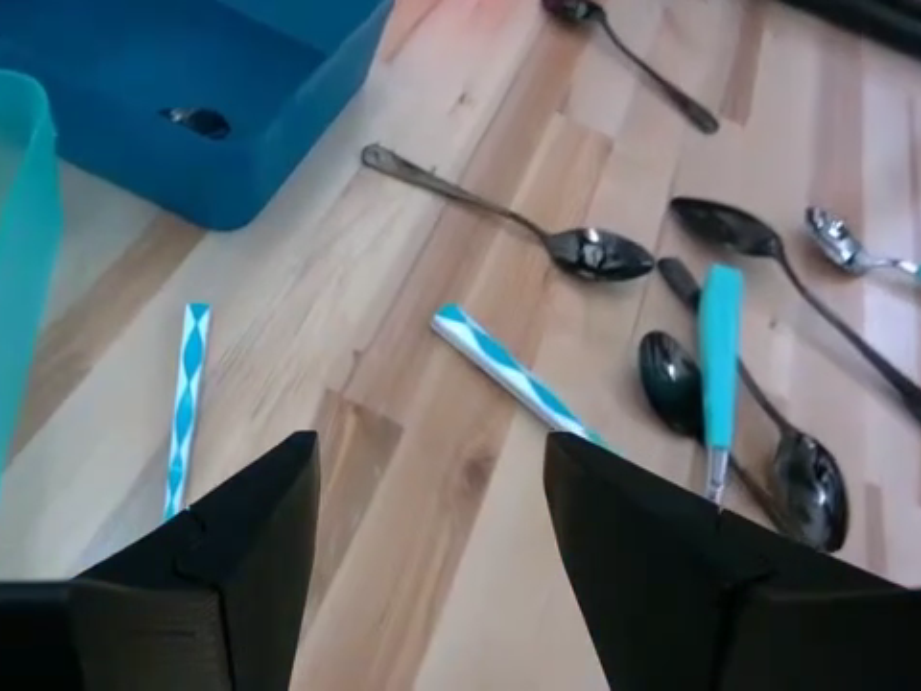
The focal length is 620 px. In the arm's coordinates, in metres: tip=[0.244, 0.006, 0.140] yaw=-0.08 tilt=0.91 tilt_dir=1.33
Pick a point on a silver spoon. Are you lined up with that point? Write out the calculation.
Silver spoon: pixel (841, 246)
Spot straight below the gripper: (326, 603)
Error right in the picture ~ 0.313 m
Error up in the picture ~ 0.214 m
Picture right, in the arm's axes = (cos(yaw), sin(yaw)) = (cos(-0.08), sin(-0.08)) = (0.997, -0.080)
Picture up, in the arm's axes = (-sin(yaw), cos(yaw)) = (0.080, 0.997)
Move = error right * picture right + error up * picture up = 0.313 * (0.997, -0.080) + 0.214 * (0.080, 0.997) = (0.329, 0.188) m
New position = tip + move = (0.244, 0.006) + (0.329, 0.188) = (0.573, 0.194) m
Distance to move = sqrt(0.329**2 + 0.188**2) = 0.379 m
Lined up (within 0.02 m)? 0.379 >= 0.02, so no
